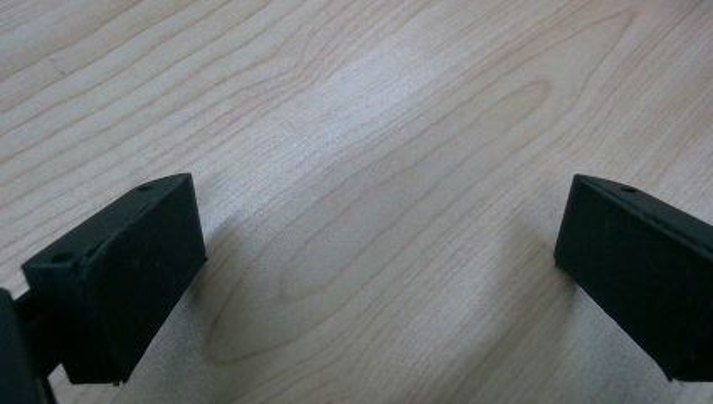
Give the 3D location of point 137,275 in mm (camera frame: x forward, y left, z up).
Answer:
(59, 36, -12)

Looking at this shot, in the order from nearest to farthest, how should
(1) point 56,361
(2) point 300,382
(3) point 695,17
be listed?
(1) point 56,361, (2) point 300,382, (3) point 695,17

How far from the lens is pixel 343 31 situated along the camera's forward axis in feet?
0.406

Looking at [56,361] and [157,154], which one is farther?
[157,154]

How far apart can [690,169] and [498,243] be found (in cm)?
6.4

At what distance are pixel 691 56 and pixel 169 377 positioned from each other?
0.184 m

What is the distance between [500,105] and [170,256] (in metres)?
0.100

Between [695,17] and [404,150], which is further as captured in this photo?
[695,17]

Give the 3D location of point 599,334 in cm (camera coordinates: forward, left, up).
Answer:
(8.9, -6.0, -3.2)

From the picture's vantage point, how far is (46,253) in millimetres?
51

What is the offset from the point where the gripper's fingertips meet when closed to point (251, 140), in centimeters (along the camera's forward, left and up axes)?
(0.0, 3.6, 1.4)

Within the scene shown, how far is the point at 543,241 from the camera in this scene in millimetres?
98

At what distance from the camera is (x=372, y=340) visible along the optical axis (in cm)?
8.8

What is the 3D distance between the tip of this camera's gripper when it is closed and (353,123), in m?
0.020

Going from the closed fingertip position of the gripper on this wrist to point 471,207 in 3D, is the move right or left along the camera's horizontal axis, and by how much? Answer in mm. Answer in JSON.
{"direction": "right", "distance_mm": 27}

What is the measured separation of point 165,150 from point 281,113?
0.116 feet

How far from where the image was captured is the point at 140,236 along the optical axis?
6.1 centimetres

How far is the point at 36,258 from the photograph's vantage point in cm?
5.0

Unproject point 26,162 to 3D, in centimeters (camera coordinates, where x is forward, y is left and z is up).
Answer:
(10.4, 9.5, 1.1)

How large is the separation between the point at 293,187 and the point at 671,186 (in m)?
0.108

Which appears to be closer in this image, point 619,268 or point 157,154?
point 619,268

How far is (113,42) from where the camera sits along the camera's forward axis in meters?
0.121

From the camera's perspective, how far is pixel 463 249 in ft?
0.317

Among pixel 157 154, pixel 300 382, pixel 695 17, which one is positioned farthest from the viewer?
pixel 695 17

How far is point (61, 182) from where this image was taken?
102 mm

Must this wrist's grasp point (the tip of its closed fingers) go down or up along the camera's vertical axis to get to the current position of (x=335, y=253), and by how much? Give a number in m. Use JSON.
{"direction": "down", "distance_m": 0.018}

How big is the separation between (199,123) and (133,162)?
0.070 feet
